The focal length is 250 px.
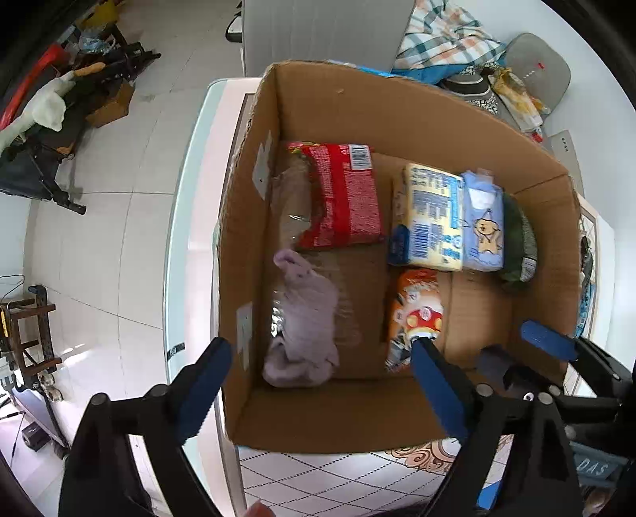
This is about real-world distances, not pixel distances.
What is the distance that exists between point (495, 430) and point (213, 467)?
317mm

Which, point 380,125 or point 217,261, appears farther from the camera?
point 380,125

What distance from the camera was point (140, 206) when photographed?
0.82 meters

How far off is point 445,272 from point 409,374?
0.11 m

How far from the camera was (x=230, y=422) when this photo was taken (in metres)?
0.11

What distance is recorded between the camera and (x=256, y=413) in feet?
0.47

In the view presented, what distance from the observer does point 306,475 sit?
0.23 metres

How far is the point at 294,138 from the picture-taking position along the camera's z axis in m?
0.21

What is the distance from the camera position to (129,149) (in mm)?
803

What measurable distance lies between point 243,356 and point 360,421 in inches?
3.68

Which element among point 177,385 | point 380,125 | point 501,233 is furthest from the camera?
point 501,233

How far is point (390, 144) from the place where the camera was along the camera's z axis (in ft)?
0.66

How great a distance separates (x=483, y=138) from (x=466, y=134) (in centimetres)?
1.8

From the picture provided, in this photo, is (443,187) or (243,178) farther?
(443,187)

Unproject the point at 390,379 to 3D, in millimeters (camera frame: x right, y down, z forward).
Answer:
(70, 109, 217)

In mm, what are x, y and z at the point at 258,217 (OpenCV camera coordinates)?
(-45, -39, 173)

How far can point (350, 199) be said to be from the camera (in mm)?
186
